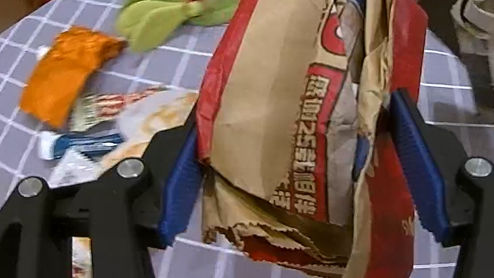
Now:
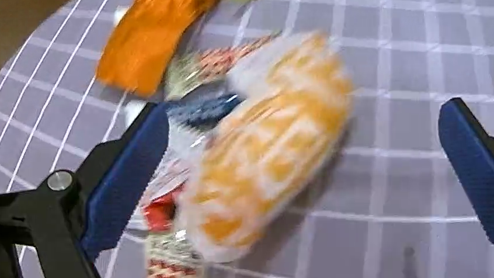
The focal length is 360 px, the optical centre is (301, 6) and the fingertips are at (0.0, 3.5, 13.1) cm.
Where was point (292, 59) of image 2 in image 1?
[164, 112]
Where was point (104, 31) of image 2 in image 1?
[30, 65]
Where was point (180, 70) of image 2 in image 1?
[84, 107]
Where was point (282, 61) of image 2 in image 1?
[157, 113]
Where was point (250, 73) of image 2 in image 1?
[134, 119]
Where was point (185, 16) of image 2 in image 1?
[92, 61]
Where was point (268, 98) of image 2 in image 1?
[140, 143]
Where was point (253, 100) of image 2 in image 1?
[129, 143]
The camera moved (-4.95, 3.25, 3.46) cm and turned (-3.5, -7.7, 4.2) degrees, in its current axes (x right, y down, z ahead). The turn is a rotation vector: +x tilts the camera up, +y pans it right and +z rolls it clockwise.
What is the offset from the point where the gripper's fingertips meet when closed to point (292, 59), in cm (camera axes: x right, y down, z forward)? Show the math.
Match in image 1: (164, 112)
Lens distortion: too large to triangulate
Depth by eye ≈ 19.1 cm
Right of the camera = (x − centre x) × depth / focal length = (292 − 301) × 19.1 / 360 = -0.5 cm
Down from the camera = (y − centre y) × depth / focal length = (59 − 6) × 19.1 / 360 = 2.8 cm
From the fingertips = (right, down, depth) − fingertips = (-0.5, 2.8, 19.1) − (0.0, 3.5, 13.1) = (-0.5, -0.7, 6.0) cm
Between the fingers? no
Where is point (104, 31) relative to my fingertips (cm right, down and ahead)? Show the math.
Match in image 1: (30, 65)
Lens distortion: too large to triangulate
Depth by eye ≈ 25.9 cm
Right of the camera ≈ -15.9 cm
Down from the camera ≈ 2.0 cm
From the fingertips = (right, down, depth) − fingertips = (-15.9, 2.0, 25.9) − (0.0, 3.5, 13.1) = (-15.9, -1.5, 12.8) cm
Between the fingers? no
